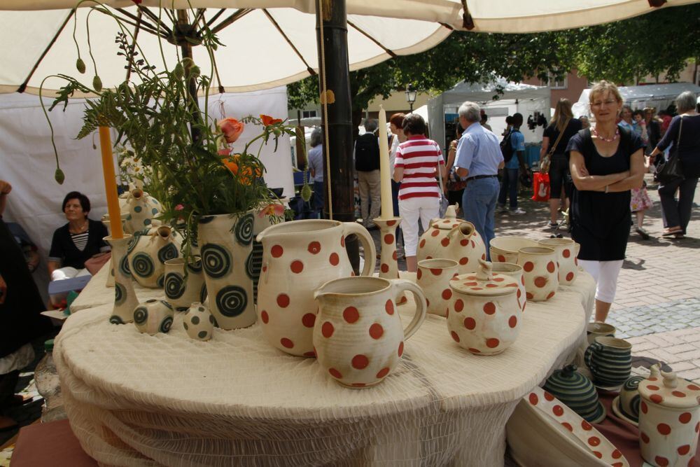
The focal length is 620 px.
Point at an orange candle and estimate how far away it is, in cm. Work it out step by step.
Location: (110, 183)
Opposite edges: (102, 127), (117, 237)
Apparent span = √((117 − 102)² + (237 − 127)²) = 111 px
Physical span ≈ 23.8 cm
Distance = focal length × physical span ÷ apparent span = 620 × 23.8 ÷ 111 = 132.9 cm
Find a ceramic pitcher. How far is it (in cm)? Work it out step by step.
Location: (302, 276)
Opposite edges: (270, 344), (330, 220)
Apparent span = √((330 − 270)² + (344 − 220)²) = 138 px
Physical span ≈ 24.1 cm
Distance = focal length × physical span ÷ apparent span = 620 × 24.1 ÷ 138 = 108.3 cm
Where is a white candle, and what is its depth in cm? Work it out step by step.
Location: (385, 168)
Opposite edges: (381, 106), (388, 218)
Apparent span = √((388 − 381)² + (218 − 106)²) = 112 px
Physical span ≈ 23.7 cm
Distance = focal length × physical span ÷ apparent span = 620 × 23.7 ÷ 112 = 131.2 cm
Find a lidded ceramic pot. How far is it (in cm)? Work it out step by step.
Location: (484, 311)
Opposite edges: (481, 260), (486, 354)
Apparent span = √((486 − 481)² + (354 − 260)²) = 94 px
Physical span ≈ 16.5 cm
Distance = focal length × physical span ÷ apparent span = 620 × 16.5 ÷ 94 = 108.8 cm
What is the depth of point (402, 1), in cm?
187.6
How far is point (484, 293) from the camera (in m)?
1.094
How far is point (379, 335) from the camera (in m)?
0.976
